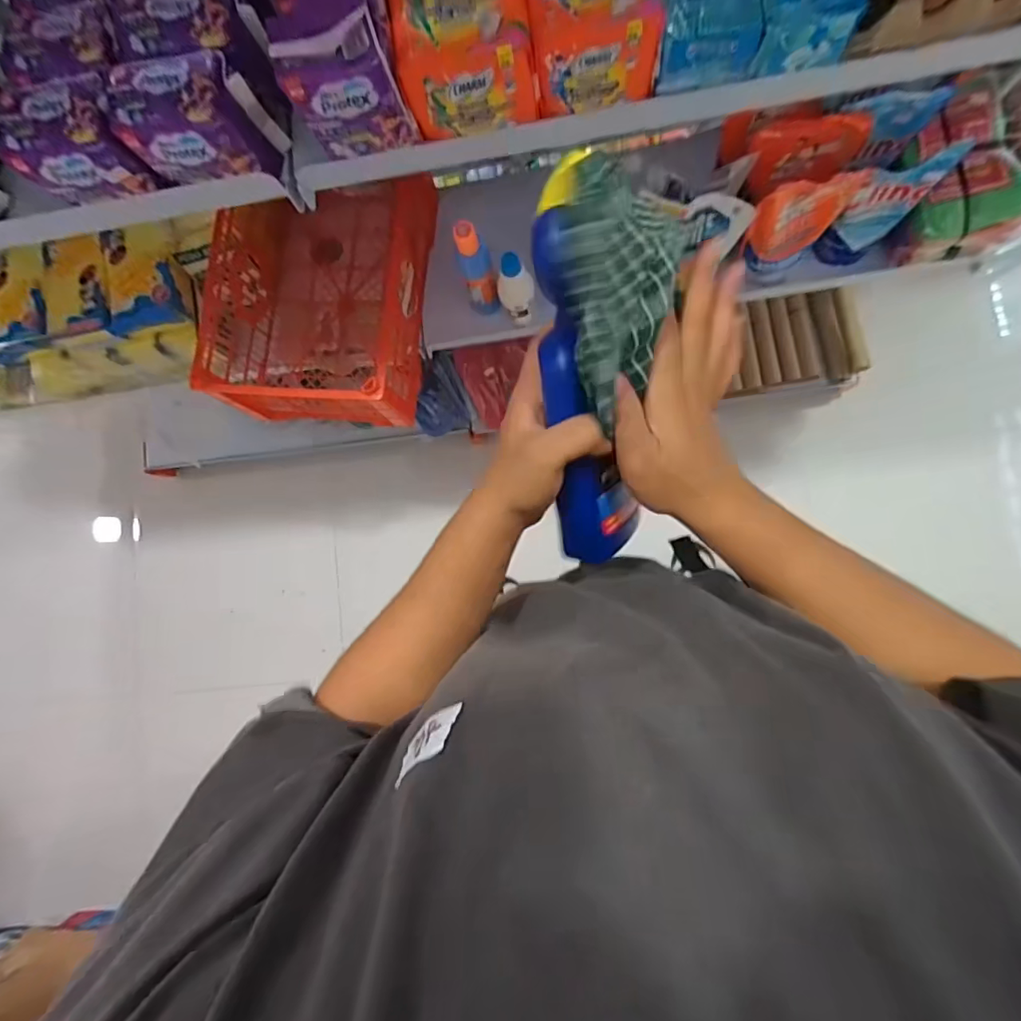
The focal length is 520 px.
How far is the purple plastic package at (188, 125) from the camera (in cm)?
44.9
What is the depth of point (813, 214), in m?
0.68
